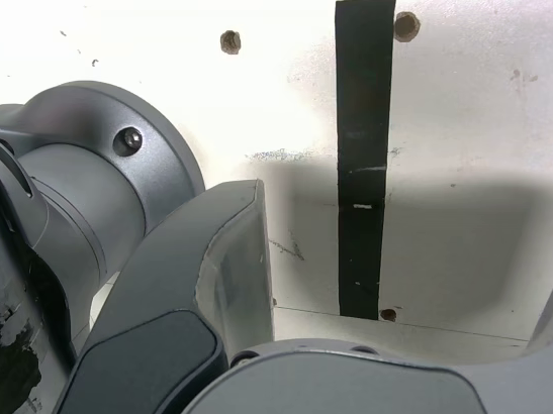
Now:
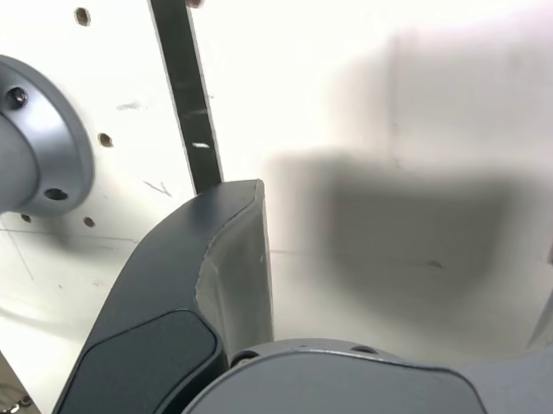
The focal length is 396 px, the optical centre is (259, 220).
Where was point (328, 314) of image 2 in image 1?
hidden
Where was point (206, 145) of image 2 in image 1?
[371, 207]
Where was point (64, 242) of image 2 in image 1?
hidden
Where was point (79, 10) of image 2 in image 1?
[228, 34]
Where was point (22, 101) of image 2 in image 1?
[135, 145]
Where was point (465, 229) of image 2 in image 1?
out of view
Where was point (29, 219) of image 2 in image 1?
hidden
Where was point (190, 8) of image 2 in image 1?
[395, 41]
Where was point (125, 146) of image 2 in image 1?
hidden
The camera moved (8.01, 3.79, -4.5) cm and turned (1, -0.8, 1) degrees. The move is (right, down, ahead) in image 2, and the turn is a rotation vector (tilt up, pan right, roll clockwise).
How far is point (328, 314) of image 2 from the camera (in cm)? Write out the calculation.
Same point in image 1: hidden, so can't triangulate
Estimated depth ≈ 25.7 cm
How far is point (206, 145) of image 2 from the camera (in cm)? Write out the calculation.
Same point in image 1: (371, 207)
Lens distortion: small
With the camera's turn undone = (371, 207) rotated by (-1, 0.8, -1) degrees = (377, 212)
Shift in x = 377 - 206 = 171 px
Pixels from centre = 377 - 259 = 118 px
Depth = (focal length · move right - pixels from centre · move ahead) / shift = (396 · 8.01 - 118 · (-4.5)) / 171 = (3171.96 - (-531)) / 171 = 3702.96 / 171 = 21.7 cm
